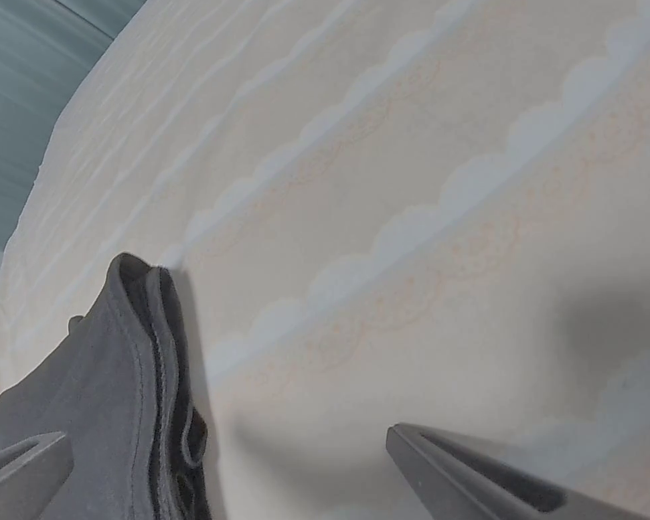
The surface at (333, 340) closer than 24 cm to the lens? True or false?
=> true
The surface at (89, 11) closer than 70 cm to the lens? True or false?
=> false
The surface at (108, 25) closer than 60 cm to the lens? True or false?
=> false
